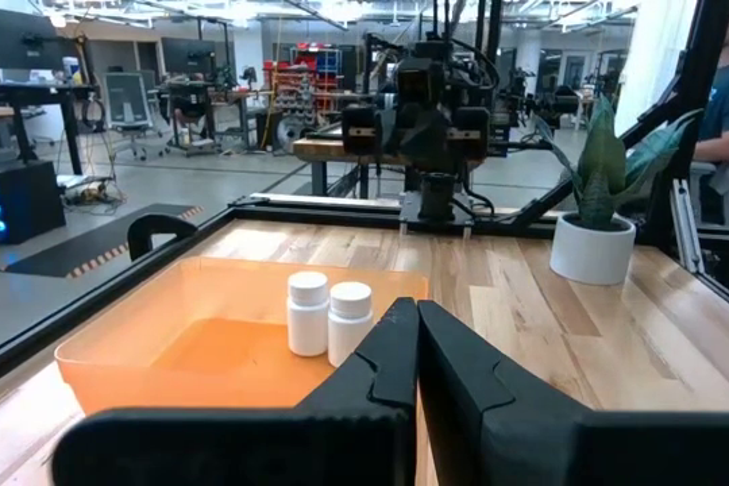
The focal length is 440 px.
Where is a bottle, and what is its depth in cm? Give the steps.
Pixel: (305, 282)
Opposite edges: (308, 272), (308, 355)
Span in the image = 355 - 272 = 83 px
Actual span ≈ 7.8 cm
Depth = focal length × actual span / span in the image = 440 × 7.8 / 83 = 41.3 cm
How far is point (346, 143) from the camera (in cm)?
58.8
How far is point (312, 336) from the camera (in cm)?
40.3
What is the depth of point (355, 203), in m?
0.85
